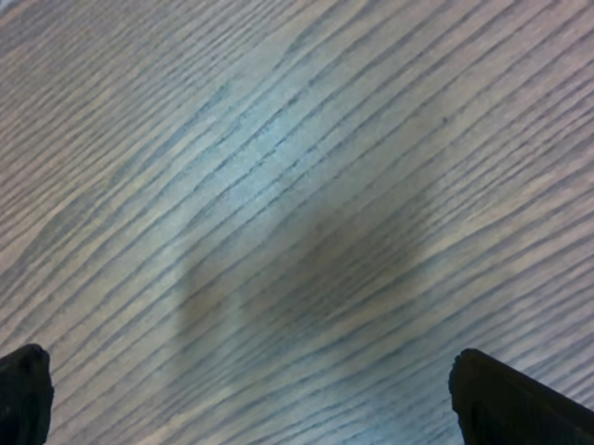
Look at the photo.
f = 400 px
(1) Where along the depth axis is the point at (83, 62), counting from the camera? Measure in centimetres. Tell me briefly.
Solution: 19.0 cm, roughly.
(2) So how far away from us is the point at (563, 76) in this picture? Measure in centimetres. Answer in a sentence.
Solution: That's 18.7 cm.
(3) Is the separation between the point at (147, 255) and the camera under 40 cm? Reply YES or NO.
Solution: YES
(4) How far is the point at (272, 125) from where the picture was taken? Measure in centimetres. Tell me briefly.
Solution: Roughly 19.0 cm.
